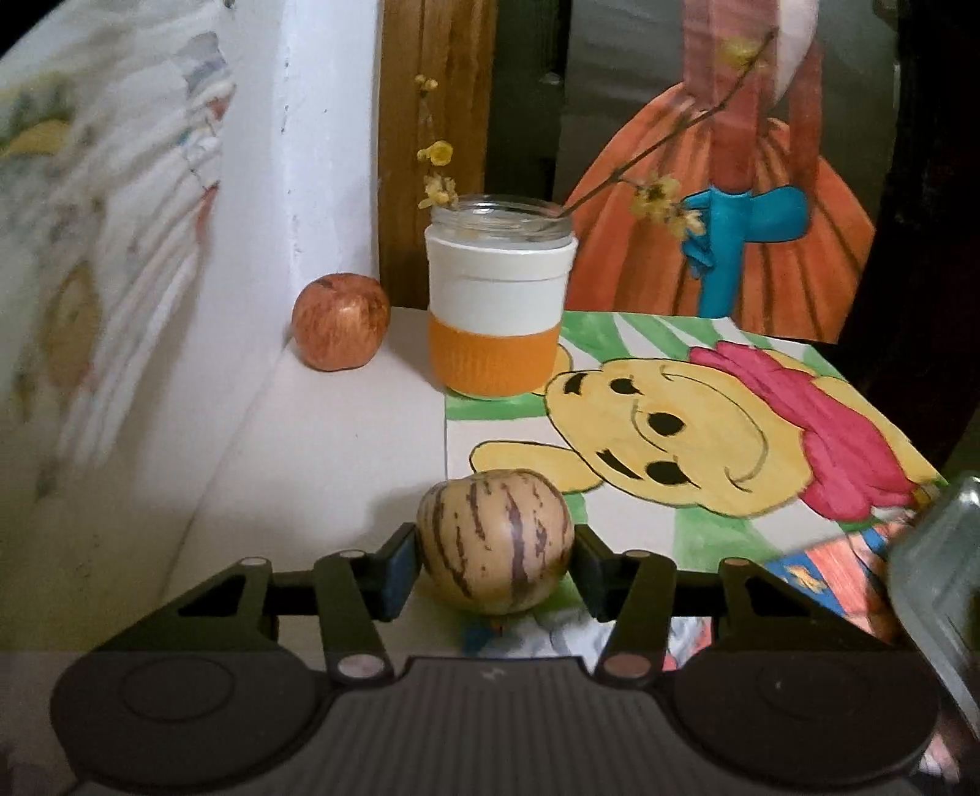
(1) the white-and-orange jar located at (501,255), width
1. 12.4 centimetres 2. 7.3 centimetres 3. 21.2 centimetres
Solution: 2
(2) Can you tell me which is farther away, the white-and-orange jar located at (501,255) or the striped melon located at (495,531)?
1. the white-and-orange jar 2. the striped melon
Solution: 1
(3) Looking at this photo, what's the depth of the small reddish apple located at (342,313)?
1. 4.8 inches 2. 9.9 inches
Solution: 2
